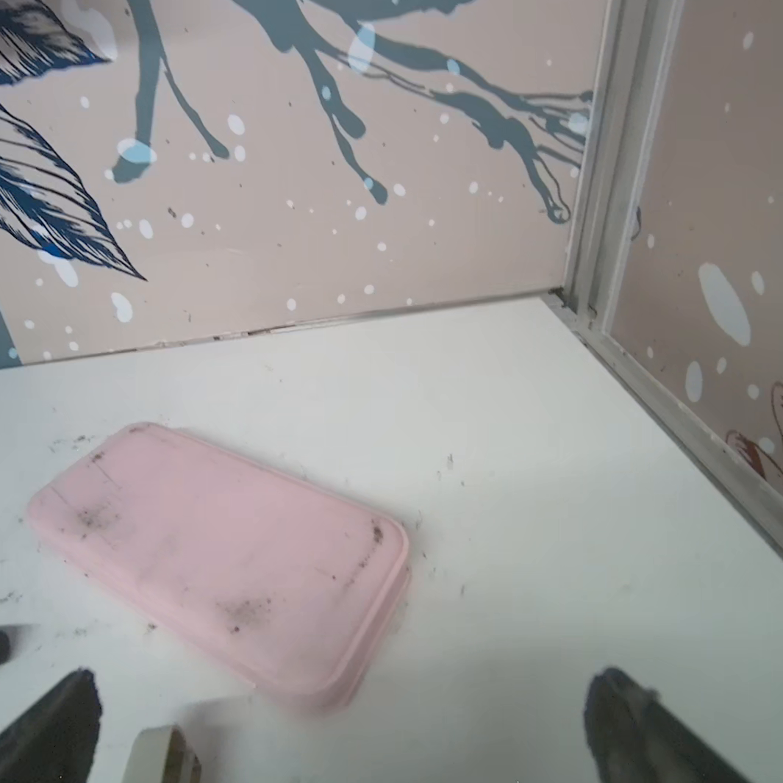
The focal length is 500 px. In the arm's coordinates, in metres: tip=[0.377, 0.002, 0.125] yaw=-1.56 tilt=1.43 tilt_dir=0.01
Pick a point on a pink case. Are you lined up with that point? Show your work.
Pink case: at (223, 558)
Going straight down, the gripper lands: below the image
Gap right in the image ~ -0.058 m
Gap up in the image ~ 0.103 m
Image right, in the arm's axes = (cos(yaw), sin(yaw)) = (cos(-1.56), sin(-1.56)) = (0.011, -1.000)
Image up, in the arm's axes = (-sin(yaw), cos(yaw)) = (1.000, 0.011)
Move = gap right * image right + gap up * image up = -0.058 * (0.011, -1.000) + 0.103 * (1.000, 0.011) = (0.102, 0.059) m
Goal = tip + move = (0.377, 0.002) + (0.102, 0.059) = (0.479, 0.061) m
Length of the move = sqrt(0.102**2 + 0.059**2) = 0.118 m
Lined up (within 0.02 m)? 0.118 >= 0.02, so no
